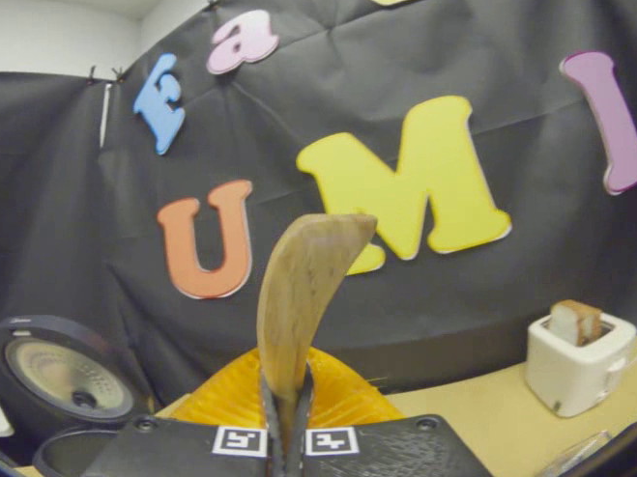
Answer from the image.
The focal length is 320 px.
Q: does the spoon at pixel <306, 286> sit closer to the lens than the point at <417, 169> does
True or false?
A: true
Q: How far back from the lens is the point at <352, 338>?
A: Seen from the camera, the point at <352, 338> lies at a depth of 0.622 meters.
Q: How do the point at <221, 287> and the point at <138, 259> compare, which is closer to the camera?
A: Between the point at <221, 287> and the point at <138, 259>, the lens is nearest to the point at <221, 287>.
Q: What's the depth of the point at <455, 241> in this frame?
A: Along the camera's viewing axis, the point at <455, 241> is 0.532 meters out.
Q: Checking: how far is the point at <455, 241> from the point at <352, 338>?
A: The straight-line distance between the point at <455, 241> and the point at <352, 338> is 0.297 meters.
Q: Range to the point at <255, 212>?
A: The depth of the point at <255, 212> is 0.707 meters.
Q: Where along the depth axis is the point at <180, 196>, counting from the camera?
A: The depth of the point at <180, 196> is 0.790 meters.
